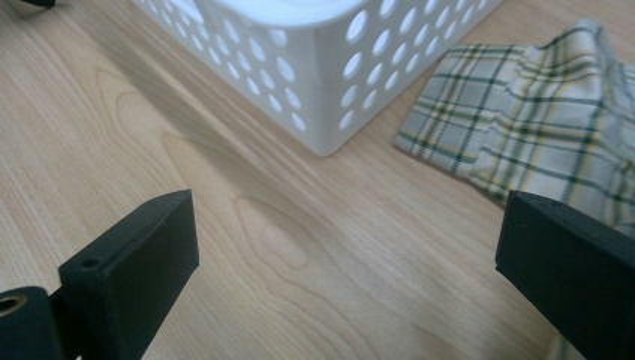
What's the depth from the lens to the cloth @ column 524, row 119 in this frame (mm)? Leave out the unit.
142
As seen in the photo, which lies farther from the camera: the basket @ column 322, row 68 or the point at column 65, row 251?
point at column 65, row 251
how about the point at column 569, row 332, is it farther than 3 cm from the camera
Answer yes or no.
Yes.
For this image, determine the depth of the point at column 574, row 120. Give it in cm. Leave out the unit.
12.7
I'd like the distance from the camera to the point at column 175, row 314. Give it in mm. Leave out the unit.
130
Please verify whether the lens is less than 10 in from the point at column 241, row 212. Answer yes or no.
Yes.
